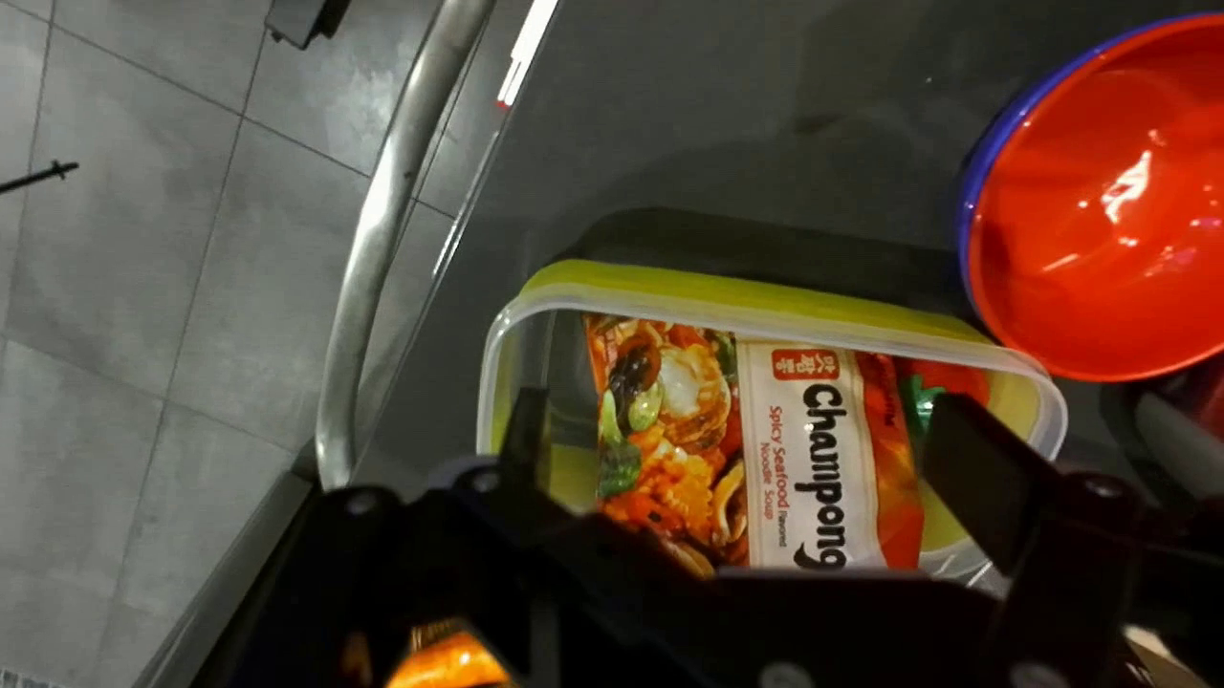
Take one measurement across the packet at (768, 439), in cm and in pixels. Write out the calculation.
Real span ≈ 13.3 cm
Endpoints: (598, 448), (905, 433)
Apparent span = √((905 − 598)² + (448 − 433)²) = 307 px
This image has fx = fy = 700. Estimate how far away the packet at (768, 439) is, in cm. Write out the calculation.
Depth = focal length × real span / apparent span = 700 × 13.3 / 307 = 30.3 cm
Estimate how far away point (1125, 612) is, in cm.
8.2
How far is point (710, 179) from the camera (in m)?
0.314
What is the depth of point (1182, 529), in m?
0.114
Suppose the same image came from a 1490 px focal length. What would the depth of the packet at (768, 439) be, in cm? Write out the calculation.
Depth = focal length × real span / apparent span = 1490 × 13.3 / 307 = 64.6 cm
